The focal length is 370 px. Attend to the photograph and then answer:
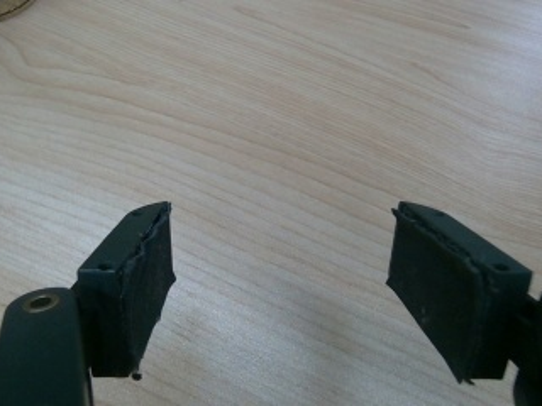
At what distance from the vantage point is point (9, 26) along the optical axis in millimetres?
207

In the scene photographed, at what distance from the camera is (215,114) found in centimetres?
18.4

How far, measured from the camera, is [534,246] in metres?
0.160

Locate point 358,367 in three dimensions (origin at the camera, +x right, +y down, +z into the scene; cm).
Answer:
(2.9, 5.6, 12.6)

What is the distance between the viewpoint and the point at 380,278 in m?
0.145

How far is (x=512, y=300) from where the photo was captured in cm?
6.9

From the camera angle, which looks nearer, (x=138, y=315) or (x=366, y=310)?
(x=138, y=315)

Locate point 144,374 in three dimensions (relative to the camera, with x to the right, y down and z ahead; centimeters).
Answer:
(-4.1, 5.6, 11.8)

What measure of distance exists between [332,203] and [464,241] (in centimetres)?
8.4

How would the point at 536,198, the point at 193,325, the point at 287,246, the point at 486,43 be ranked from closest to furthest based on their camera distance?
the point at 193,325, the point at 287,246, the point at 536,198, the point at 486,43

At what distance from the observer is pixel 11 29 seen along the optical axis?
0.673 ft

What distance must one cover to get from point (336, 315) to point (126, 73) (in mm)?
161

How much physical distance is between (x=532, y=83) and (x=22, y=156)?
274mm

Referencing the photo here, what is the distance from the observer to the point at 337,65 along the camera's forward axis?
0.213 metres

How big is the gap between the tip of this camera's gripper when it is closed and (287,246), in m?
0.038

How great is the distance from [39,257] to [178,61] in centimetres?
12.6

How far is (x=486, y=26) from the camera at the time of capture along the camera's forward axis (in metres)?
0.249

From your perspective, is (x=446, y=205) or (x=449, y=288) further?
(x=446, y=205)

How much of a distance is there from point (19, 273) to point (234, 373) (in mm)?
87

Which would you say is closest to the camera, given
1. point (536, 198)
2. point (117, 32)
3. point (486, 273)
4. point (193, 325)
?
point (486, 273)

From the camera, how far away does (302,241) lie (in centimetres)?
15.0

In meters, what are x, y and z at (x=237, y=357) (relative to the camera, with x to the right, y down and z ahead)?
(-0.011, 0.053, 0.124)

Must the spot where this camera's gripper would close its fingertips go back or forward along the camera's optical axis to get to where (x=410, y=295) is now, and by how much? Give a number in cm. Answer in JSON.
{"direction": "back", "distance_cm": 1.7}

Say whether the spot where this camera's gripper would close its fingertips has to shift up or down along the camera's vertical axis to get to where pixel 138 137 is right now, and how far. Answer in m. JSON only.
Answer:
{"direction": "up", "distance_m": 0.037}

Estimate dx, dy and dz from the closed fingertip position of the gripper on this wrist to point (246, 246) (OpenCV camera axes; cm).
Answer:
(-1.2, 1.1, 3.4)

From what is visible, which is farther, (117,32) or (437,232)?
(117,32)
